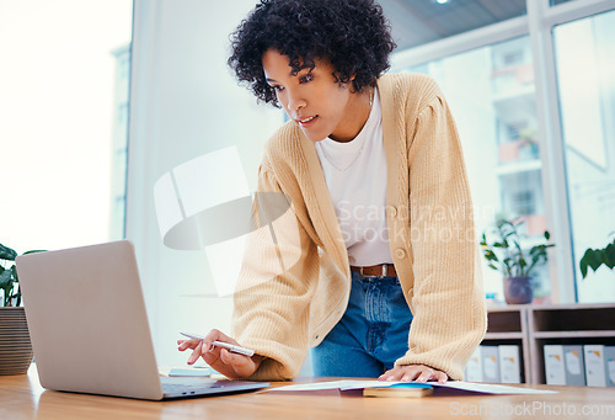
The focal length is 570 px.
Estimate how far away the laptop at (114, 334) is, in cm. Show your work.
Edge pixels: (39, 383), (267, 383)
Actual size ~ 29.6 cm
Apparent size = 267 - 39 = 228 px
Distance = focal length * actual size / apparent size = 570 * 29.6 / 228 = 74.0 cm
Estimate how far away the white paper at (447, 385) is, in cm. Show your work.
Edge pixels: (269, 388), (556, 392)
Actual size ~ 37.8 cm
Apparent size = sqrt((556 - 269)**2 + (392 - 388)**2) = 287 px
Distance = focal length * actual size / apparent size = 570 * 37.8 / 287 = 75.1 cm
